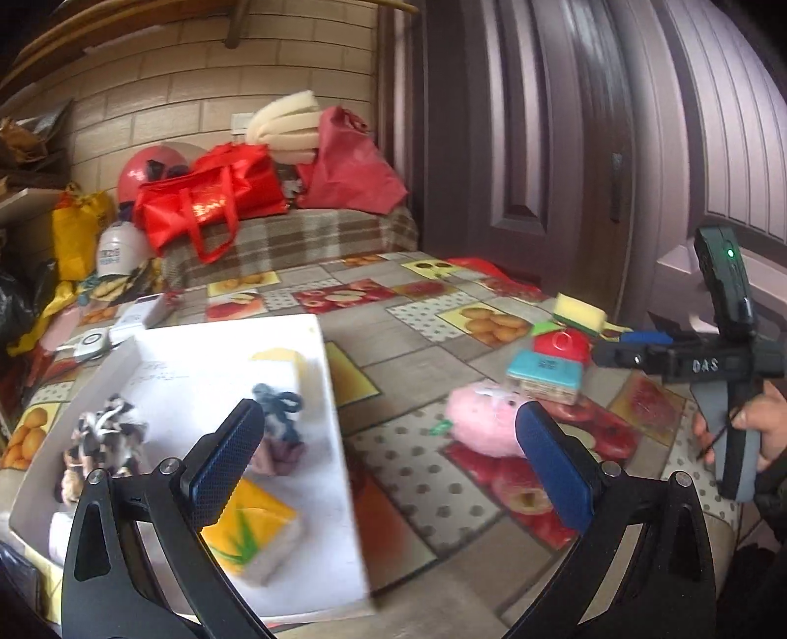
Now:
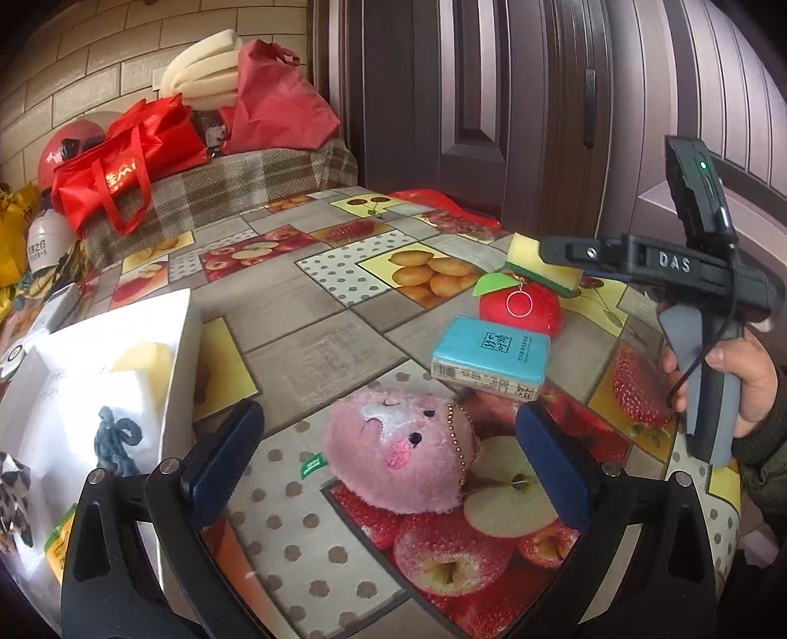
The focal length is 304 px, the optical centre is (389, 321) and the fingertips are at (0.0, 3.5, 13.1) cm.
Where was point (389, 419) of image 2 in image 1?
[494, 393]
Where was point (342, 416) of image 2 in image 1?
[458, 396]
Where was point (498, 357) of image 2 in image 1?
[549, 373]
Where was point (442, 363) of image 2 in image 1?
[512, 376]
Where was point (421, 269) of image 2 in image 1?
[486, 321]
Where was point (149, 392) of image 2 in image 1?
[301, 378]
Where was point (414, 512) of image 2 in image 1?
[508, 456]
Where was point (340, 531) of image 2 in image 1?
[455, 473]
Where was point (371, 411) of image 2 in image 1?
[481, 390]
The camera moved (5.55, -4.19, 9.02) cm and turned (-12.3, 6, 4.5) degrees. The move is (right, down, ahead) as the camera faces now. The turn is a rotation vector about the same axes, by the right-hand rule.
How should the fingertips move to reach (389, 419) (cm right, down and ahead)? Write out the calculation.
Match in image 1: (494, 393)
Lens distortion: small
Corrected for the turn = (494, 393) rotated by (12.3, -6, -4.5) degrees = (460, 319)
Shift in y = 319 - 419 = -100 px
Pixels from centre = 319 - 321 = -2 px
Depth = (focal length × move down - pixels from centre × move ahead) / shift = (304 × (-4.19) - (-2) × 9.02) / (-100) = (-1273.76 - (-18.04)) / (-100) = -1255.72 / (-100) = 12.6 cm
Right of the camera ≈ 0.0 cm
Down from the camera ≈ 4.2 cm
From the fingertips = (right, down, depth) - fingertips = (0.0, 4.2, 12.6) - (0.0, 3.5, 13.1) = (0.0, 0.7, -0.5) cm
Between the fingers? yes
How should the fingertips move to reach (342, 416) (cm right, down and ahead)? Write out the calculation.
Match in image 1: (458, 396)
Lens distortion: small
Corrected for the turn = (458, 396) rotated by (12.3, -6, -4.5) degrees = (427, 324)
Shift in y = 324 - 416 = -92 px
Pixels from centre = 324 - 321 = 3 px
Depth = (focal length × move down - pixels from centre × move ahead) / shift = (304 × (-4.19) - 3 × 9.02) / (-92) = (-1273.76 - 27.06) / (-92) = -1300.82 / (-92) = 14.1 cm
Right of the camera ≈ -2.3 cm
Down from the camera ≈ 4.6 cm
From the fingertips = (right, down, depth) - fingertips = (-2.3, 4.6, 14.1) - (0.0, 3.5, 13.1) = (-2.3, 1.1, 1.0) cm
Between the fingers? maybe
